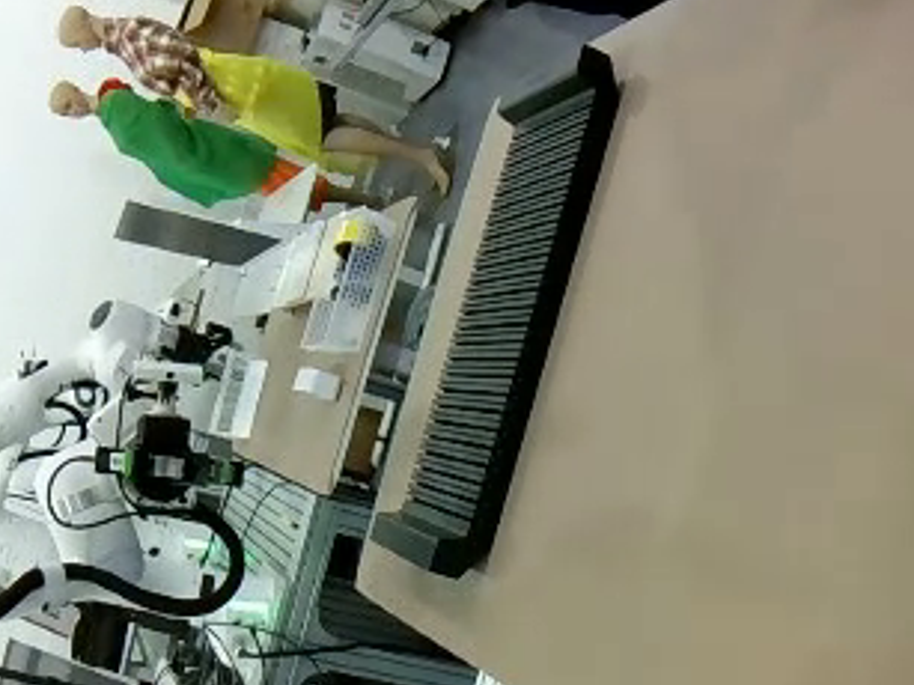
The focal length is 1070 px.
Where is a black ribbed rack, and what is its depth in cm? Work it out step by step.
Location: (445, 528)
Opposite edges: (421, 568), (583, 48)
Span in pixels = sqrt((583 - 421)**2 + (568 - 48)**2) = 545 px
True span ~ 48.0 cm
Distance from the camera = focal length * true span / span in pixels = 1070 * 48.0 / 545 = 94.2 cm
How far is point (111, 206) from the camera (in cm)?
501.1
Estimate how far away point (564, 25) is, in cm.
358.9
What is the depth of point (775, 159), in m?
0.673
